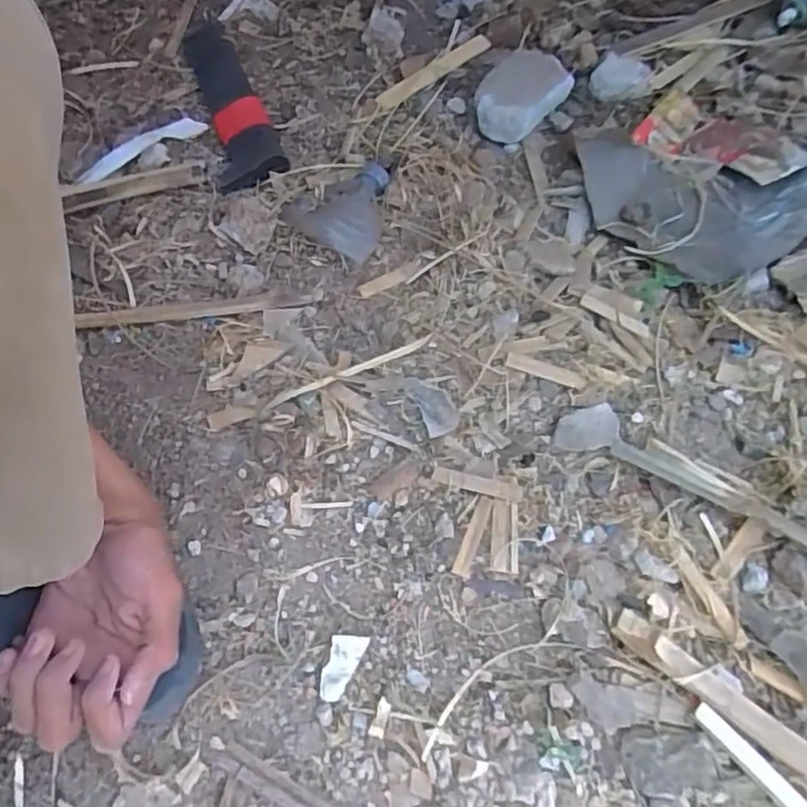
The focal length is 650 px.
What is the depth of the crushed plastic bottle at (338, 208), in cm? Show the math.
Edge pixels: (285, 222), (387, 170)
True size ≈ 12.3 cm
Apparent size = sqrt((387 - 285)^2 + (222 - 170)^2) = 114 px
Depth = focal length * true size / apparent size = 650 * 12.3 / 114 = 70.1 cm
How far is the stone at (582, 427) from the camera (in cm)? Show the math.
Edge pixels: (552, 438), (620, 425)
True size ≈ 5.9 cm
Apparent size = sqrt((620 - 552)^2 + (438 - 425)^2) = 69 px
Depth = focal length * true size / apparent size = 650 * 5.9 / 69 = 55.6 cm
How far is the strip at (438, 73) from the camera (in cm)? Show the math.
Edge pixels: (376, 108), (487, 38)
True size ≈ 16.6 cm
Apparent size = sqrt((487 - 376)^2 + (108 - 38)^2) = 131 px
Depth = focal length * true size / apparent size = 650 * 16.6 / 131 = 82.4 cm
